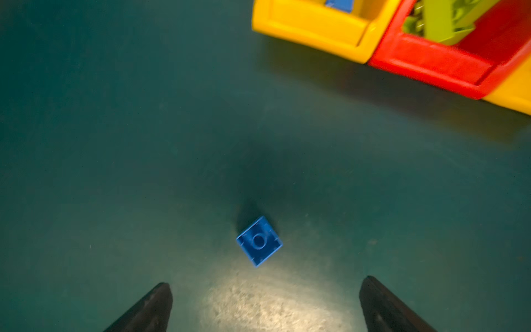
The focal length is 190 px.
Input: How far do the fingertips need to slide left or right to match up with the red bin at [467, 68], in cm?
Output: right 19.3cm
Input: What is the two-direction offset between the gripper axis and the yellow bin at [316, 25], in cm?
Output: right 5.3cm / up 13.0cm
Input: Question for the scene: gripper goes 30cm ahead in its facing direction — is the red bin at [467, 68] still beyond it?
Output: no
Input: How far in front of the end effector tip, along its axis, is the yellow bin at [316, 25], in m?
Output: about 0.154m
